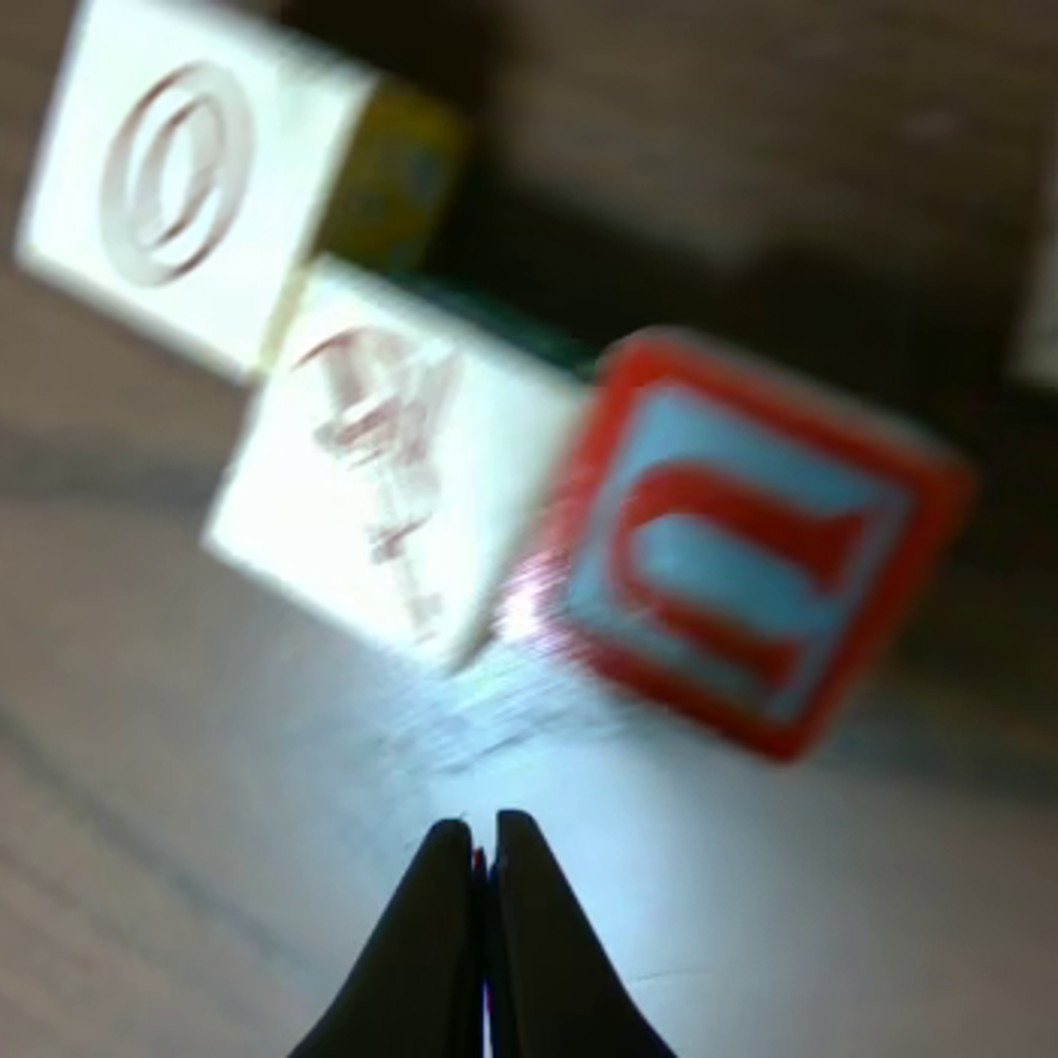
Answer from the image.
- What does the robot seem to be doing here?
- It seems to be handling or arranging lettered toy blocks on a table.
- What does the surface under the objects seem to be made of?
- Wood, or something wood-like
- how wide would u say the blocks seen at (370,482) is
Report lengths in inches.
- Somewhere near 1.2 inches.
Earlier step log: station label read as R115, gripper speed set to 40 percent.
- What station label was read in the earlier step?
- R115
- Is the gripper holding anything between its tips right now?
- No, nothing is held
